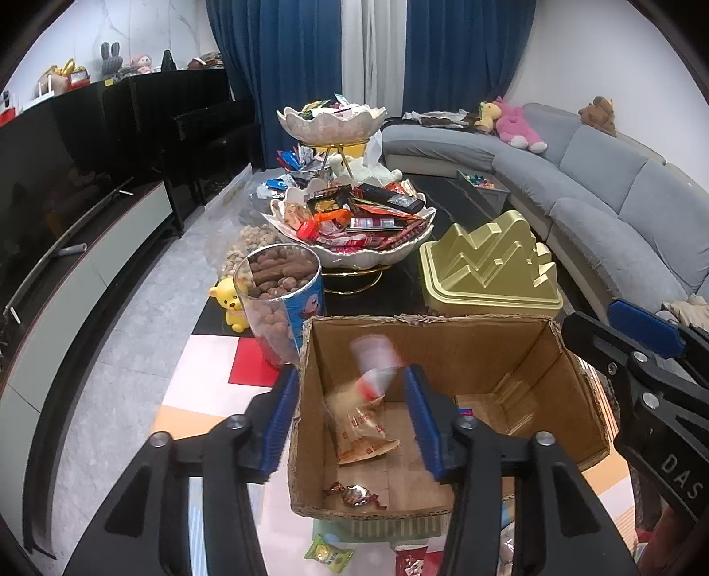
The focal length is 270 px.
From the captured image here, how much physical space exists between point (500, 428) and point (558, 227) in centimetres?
111.8

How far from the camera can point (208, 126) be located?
1.286 metres

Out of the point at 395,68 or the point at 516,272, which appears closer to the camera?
the point at 516,272

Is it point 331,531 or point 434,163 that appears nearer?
point 331,531

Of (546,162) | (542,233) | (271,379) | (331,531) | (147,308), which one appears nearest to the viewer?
(331,531)

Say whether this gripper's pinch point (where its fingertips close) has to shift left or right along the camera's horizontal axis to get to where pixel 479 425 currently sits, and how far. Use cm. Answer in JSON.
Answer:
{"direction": "right", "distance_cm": 3.9}

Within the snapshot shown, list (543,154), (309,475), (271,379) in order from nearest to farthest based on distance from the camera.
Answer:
(309,475), (271,379), (543,154)

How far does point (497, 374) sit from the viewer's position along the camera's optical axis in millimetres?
271

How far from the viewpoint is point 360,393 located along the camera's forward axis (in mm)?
269

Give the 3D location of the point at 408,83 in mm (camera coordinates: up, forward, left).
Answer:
(1906, 1788, -499)

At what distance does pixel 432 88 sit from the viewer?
5.897 ft

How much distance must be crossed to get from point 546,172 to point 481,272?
1.430 meters

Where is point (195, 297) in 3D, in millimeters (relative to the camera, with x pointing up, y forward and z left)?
(18, 1039, 672)

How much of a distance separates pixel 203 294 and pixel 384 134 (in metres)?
1.488

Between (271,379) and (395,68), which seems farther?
(395,68)

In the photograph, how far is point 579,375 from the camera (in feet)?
0.546

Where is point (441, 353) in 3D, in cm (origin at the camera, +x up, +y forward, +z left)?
(-4.9, 23.9, -8.3)

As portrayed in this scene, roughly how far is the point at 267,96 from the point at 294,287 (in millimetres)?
2390

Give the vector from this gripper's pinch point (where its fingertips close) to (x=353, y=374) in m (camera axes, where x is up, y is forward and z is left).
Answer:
(-0.037, 0.131, -0.002)

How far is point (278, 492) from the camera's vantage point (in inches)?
9.22

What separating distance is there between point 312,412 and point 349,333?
0.070 meters

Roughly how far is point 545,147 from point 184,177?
8.455 ft

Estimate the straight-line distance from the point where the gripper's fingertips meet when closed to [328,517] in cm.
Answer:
8.6

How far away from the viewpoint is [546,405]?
206 millimetres

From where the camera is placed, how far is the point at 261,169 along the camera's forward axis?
87.96 inches

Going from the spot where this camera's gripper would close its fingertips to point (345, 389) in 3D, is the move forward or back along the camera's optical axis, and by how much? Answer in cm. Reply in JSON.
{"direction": "forward", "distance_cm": 14.6}

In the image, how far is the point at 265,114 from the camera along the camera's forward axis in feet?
6.235
